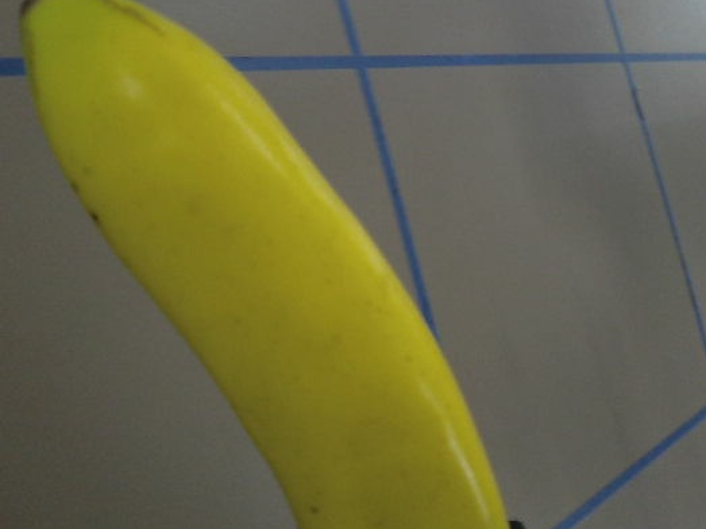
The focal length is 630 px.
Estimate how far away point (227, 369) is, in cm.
11.5
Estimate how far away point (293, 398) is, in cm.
11.3
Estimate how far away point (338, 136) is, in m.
0.455
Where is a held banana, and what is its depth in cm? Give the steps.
Position in the image: (274, 294)
Edge pixels: (177, 329), (354, 214)
Span in pixels = sqrt((354 - 177)**2 + (329 - 214)**2) = 211 px
Physical span ~ 4.0 cm
Depth = focal length * physical span / span in pixels = 630 * 4.0 / 211 = 11.9 cm
